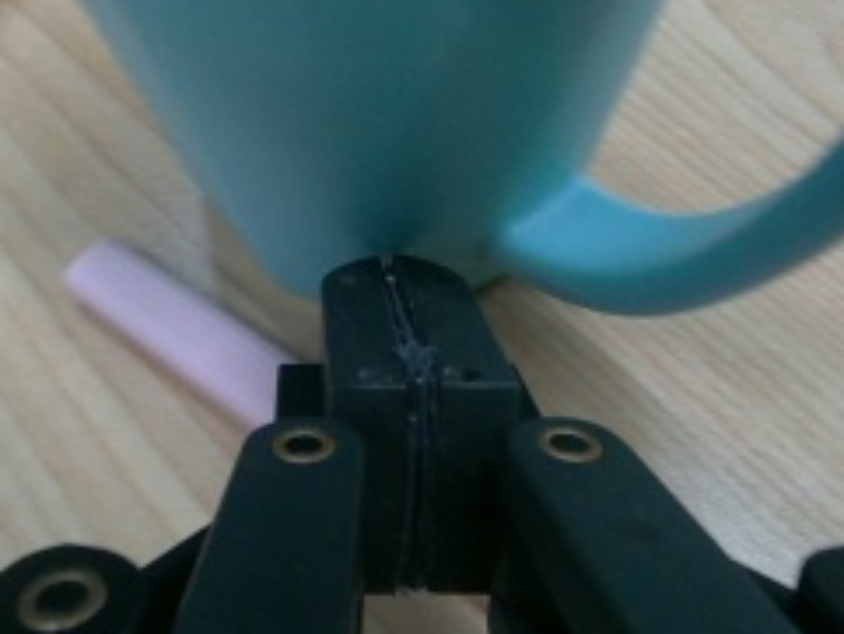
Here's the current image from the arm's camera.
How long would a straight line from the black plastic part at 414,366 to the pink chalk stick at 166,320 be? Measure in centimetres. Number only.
5.4

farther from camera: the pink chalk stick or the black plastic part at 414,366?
pink chalk stick

